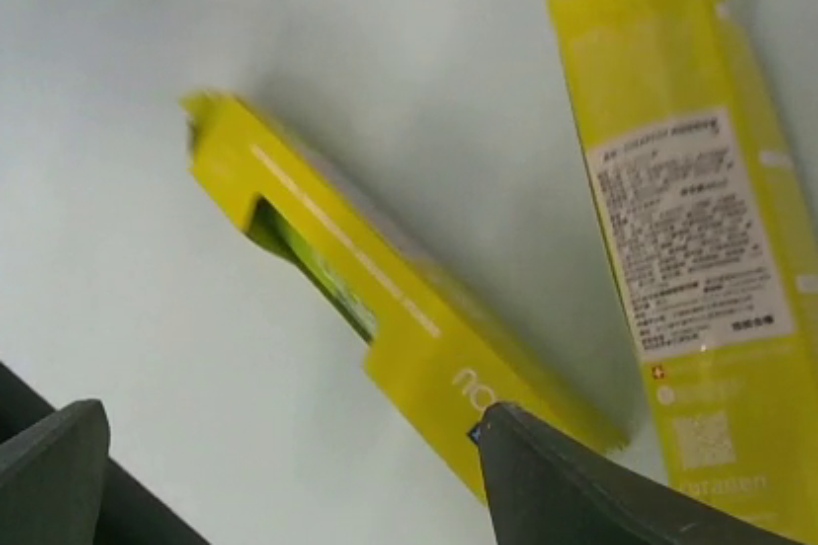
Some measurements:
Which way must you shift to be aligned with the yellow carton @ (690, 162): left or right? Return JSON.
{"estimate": "right"}

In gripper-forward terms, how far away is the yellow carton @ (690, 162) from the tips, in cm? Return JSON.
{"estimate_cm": 6}

